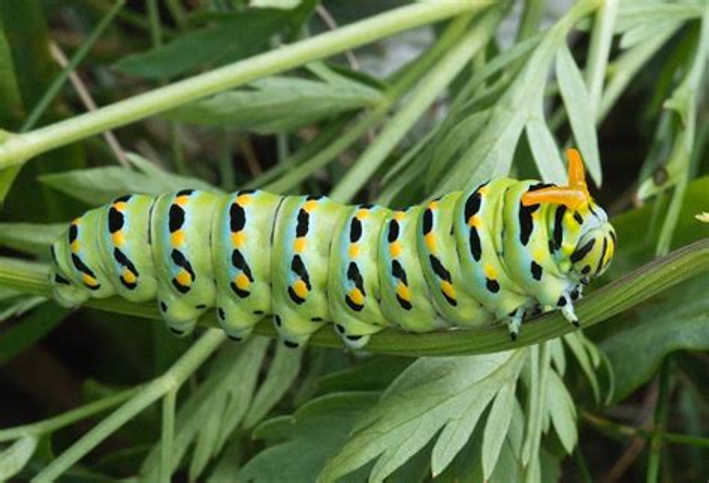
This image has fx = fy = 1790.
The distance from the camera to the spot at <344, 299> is 12.8 centimeters.
